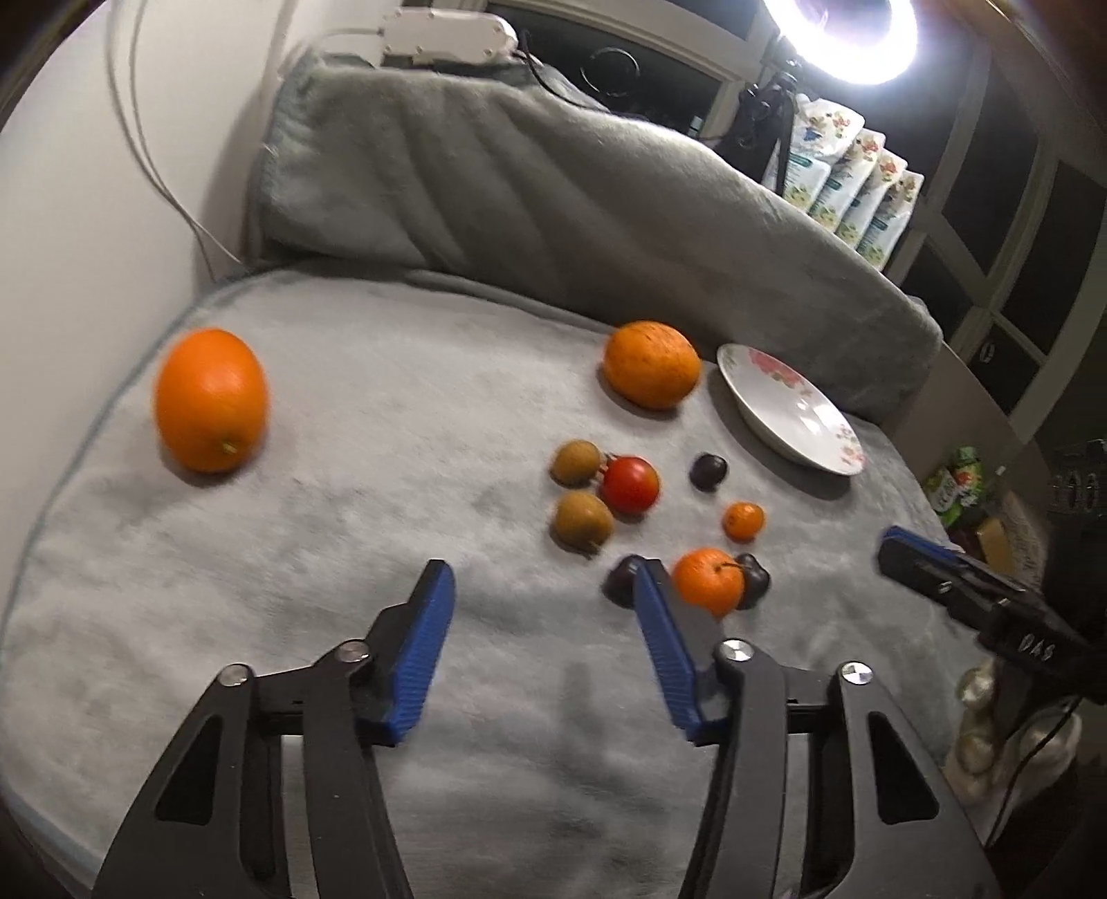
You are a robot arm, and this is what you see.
Would `dist(the dark plum seen at [708, 472]) < dist(the bigger mandarin seen at [706, 579])` evaluate to true, with dist measured from the camera?
Answer:
no
With x counting up from the image's left edge, would assigning the dark plum seen at [708, 472]'s x to the large orange seen at [210, 400] by mistake give an x that is too large or too small?
Answer:
too large
Suppose you skip the small mandarin seen at [744, 521] except when it is nearer the camera than the large orange seen at [210, 400]. Do you skip the small mandarin seen at [744, 521]?
Answer:
yes
